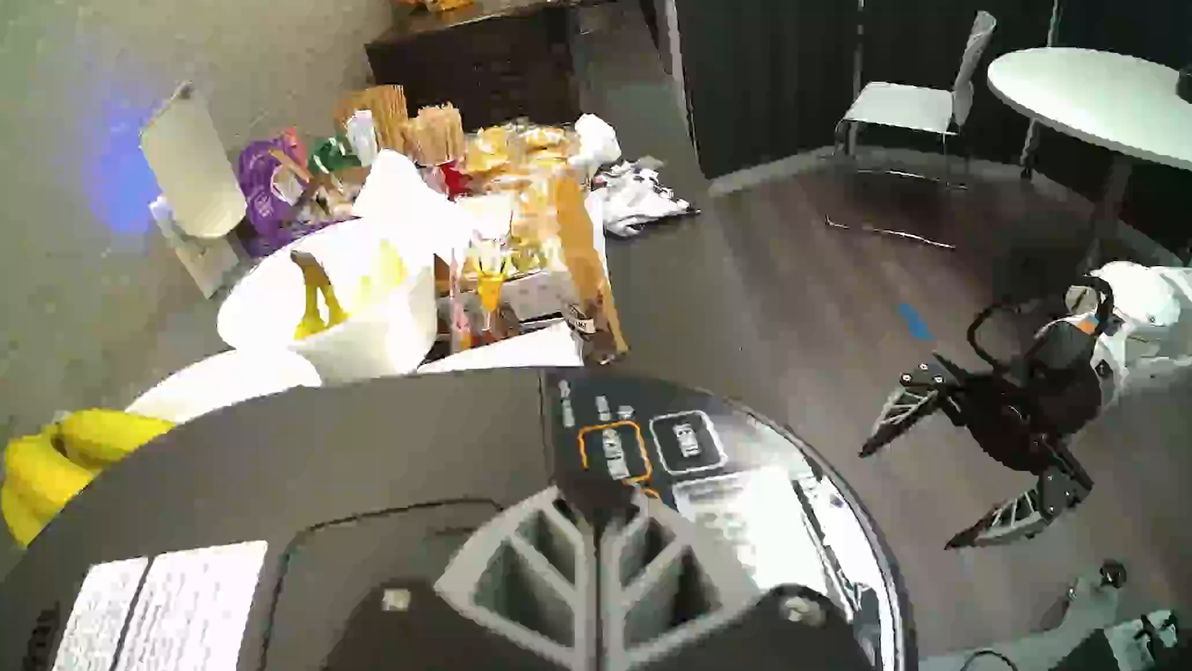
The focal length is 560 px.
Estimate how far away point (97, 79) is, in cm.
44.5
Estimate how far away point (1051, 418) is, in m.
0.359
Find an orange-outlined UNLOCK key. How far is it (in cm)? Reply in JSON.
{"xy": [615, 446], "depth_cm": 15.9}
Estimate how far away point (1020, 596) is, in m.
1.166
